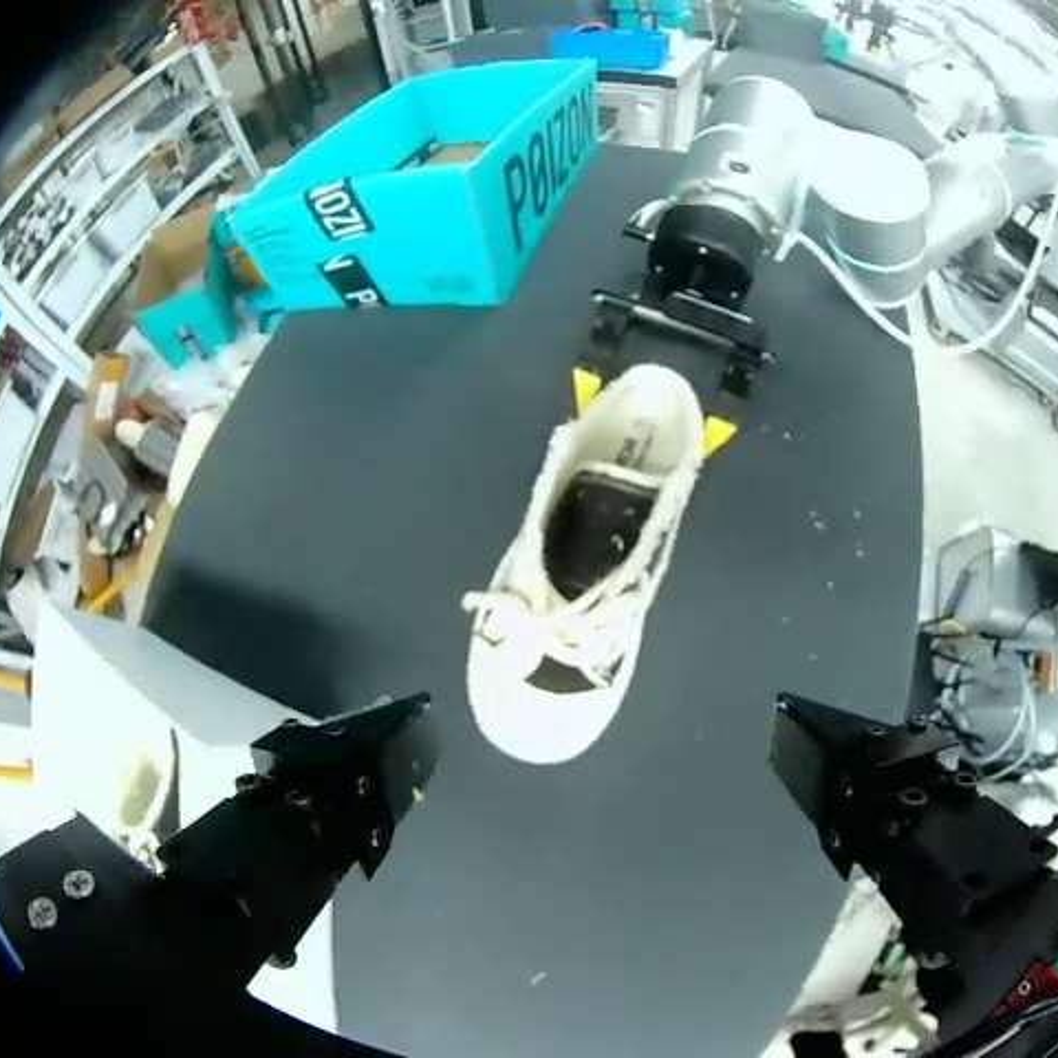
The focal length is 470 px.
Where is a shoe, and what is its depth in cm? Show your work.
Location: (560, 611)
Endpoints: (514, 538), (659, 585)
Apparent size = √((659 - 514)² + (585 - 538)²) = 152 px
Actual size ≈ 7.6 cm
Depth = focal length · actual size / apparent size = 470 · 7.6 / 152 = 23.5 cm
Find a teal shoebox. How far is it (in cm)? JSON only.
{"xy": [424, 199], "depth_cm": 26.5}
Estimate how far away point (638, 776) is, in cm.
27.0
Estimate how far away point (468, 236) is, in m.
0.304
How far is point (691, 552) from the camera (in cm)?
31.4
